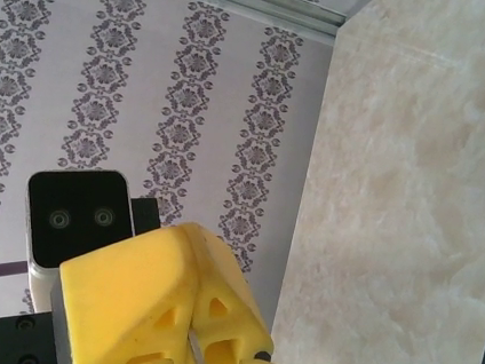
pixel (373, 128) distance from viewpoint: 54.8 centimetres
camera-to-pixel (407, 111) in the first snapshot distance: 48.6 centimetres
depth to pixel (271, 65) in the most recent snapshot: 77.2 centimetres
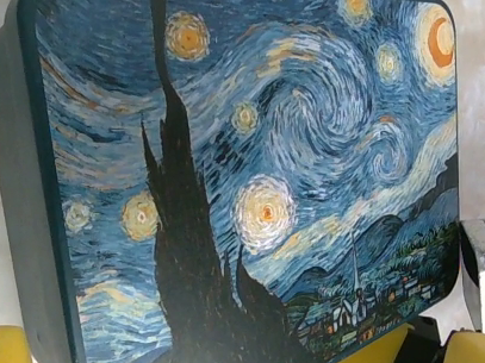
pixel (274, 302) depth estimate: 14.5 centimetres
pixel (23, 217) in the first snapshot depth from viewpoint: 64.8 centimetres
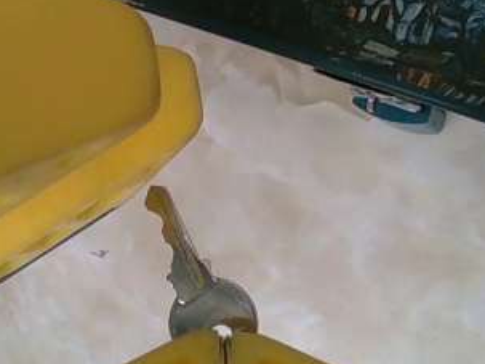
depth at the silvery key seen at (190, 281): 10.8 centimetres
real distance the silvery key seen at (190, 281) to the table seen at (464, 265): 13.0 centimetres
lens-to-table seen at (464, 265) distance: 20.9 centimetres
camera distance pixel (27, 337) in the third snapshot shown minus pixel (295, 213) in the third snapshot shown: 6.7 centimetres
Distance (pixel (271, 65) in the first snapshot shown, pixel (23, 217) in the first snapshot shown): 46.6 centimetres
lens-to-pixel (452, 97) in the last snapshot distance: 13.7 centimetres
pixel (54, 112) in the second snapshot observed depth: 10.1 centimetres
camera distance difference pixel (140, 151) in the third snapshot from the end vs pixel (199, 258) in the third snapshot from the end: 60.8 centimetres
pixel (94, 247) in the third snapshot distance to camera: 28.3 centimetres
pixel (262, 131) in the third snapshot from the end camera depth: 76.0 centimetres
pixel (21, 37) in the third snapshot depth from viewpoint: 6.8 centimetres
